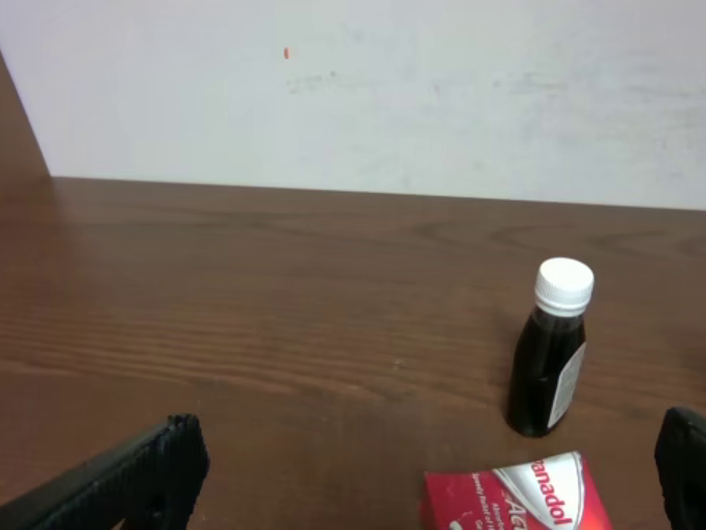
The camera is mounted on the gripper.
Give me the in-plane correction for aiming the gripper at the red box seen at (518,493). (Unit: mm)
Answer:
Right: 48 mm and down: 127 mm
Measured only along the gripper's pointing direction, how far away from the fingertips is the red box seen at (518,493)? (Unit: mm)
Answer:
87 mm
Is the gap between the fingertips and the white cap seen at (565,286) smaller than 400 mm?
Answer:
Yes
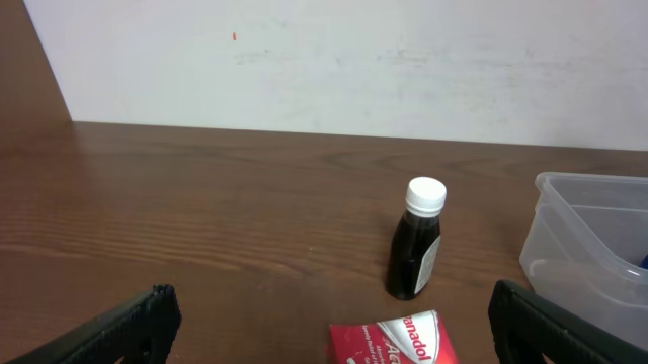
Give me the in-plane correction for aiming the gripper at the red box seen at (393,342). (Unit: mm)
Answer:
Right: 47 mm and down: 128 mm
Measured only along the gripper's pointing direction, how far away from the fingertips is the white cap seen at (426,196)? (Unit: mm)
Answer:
152 mm
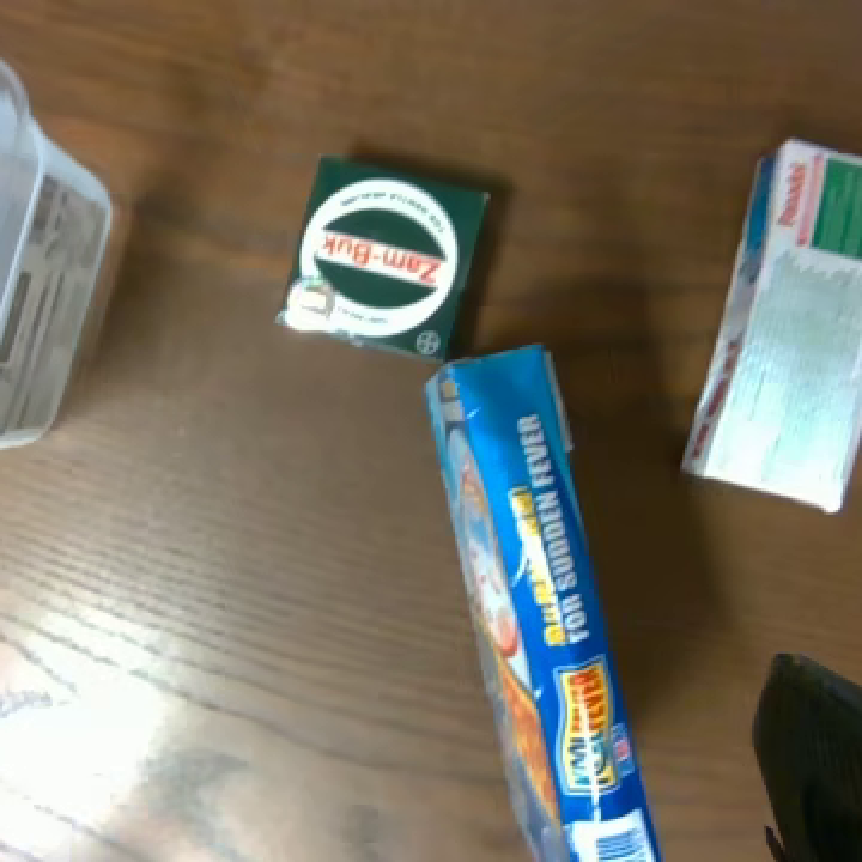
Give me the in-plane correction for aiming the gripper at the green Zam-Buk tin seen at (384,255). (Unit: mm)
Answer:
Right: 3 mm and up: 12 mm
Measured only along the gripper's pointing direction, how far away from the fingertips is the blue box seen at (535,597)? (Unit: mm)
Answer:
92 mm
